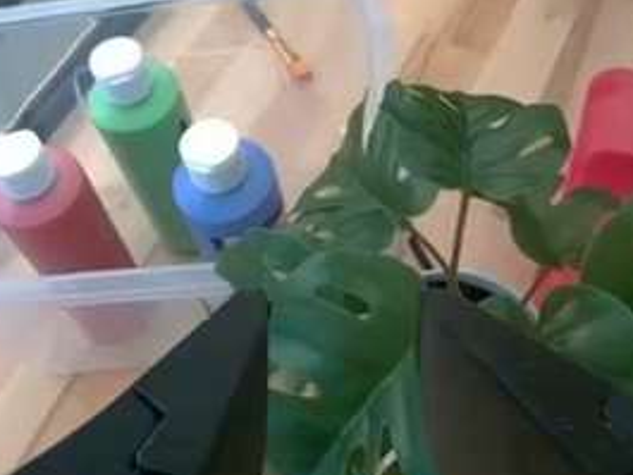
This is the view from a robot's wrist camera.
Query: How far away does the surface at (459, 75) sit from the point where this was shot? Measure in m.
Result: 0.559 meters.
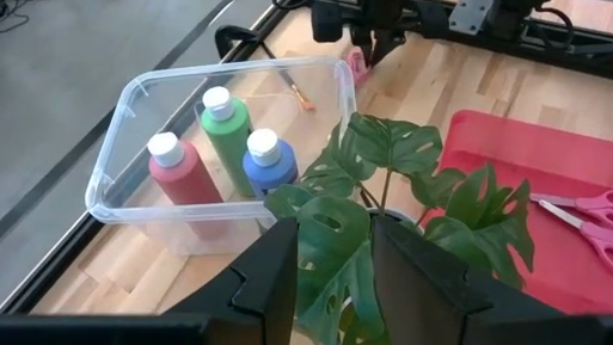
Query: How far away does the surface at (541, 290) sit from the point where this was shot? Measure in m.
Result: 0.401 meters.
